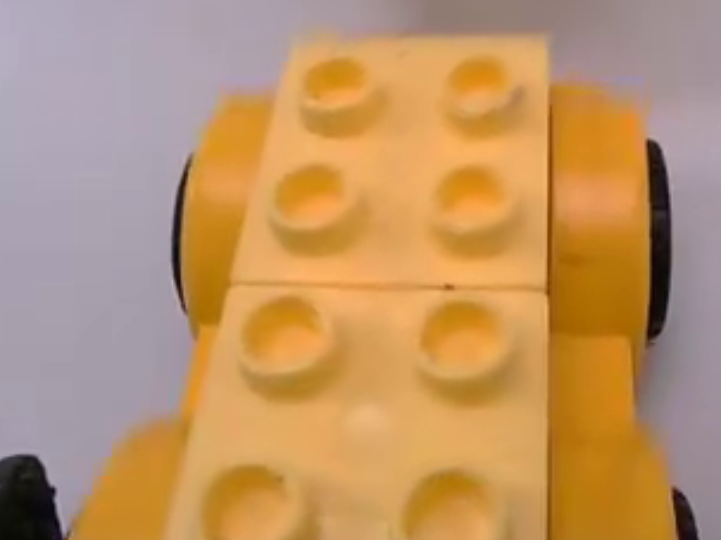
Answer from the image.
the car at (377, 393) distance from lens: 8 cm
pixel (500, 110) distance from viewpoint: 10 cm
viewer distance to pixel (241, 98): 12 cm
